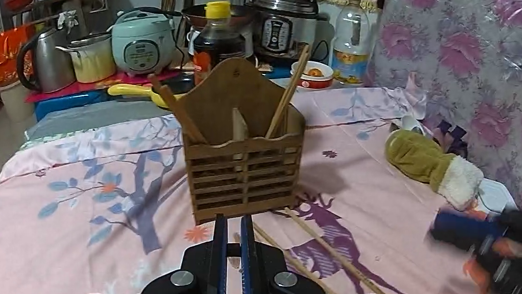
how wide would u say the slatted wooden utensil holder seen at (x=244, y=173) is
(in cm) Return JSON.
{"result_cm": 14.6}
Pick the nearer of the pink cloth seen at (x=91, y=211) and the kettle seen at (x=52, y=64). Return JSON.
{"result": "pink cloth"}
